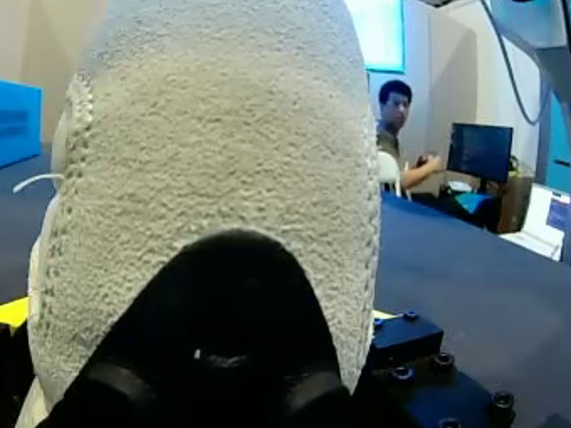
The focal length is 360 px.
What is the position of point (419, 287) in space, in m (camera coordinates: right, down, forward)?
(0.095, 0.052, 0.233)

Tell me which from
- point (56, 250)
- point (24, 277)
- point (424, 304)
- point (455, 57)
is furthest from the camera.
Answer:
point (455, 57)

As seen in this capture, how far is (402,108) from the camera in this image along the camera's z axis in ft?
5.947

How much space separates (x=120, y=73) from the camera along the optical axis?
0.201ft

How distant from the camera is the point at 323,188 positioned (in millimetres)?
71

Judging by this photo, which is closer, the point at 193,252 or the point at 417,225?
the point at 193,252

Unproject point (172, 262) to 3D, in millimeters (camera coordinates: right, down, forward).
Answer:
(-20, 9, 62)

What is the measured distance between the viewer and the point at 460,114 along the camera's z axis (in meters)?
2.624

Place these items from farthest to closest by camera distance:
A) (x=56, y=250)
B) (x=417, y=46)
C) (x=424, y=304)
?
(x=417, y=46)
(x=424, y=304)
(x=56, y=250)

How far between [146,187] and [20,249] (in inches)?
7.81

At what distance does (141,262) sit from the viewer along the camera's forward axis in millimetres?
61

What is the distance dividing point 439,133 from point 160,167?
2.832 meters

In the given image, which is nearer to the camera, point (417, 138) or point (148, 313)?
point (148, 313)

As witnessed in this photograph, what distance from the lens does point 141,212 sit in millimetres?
62

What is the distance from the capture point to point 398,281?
243 mm

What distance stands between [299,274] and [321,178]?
0.019 meters

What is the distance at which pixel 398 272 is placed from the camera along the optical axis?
0.846 ft

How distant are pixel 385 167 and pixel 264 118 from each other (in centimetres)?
170.5

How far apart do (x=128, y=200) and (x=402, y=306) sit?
187mm

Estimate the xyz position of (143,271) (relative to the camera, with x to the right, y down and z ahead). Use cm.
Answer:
(-2.5, 1.1, 6.1)

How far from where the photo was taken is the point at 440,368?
0.260ft

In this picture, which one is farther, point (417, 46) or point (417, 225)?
point (417, 46)
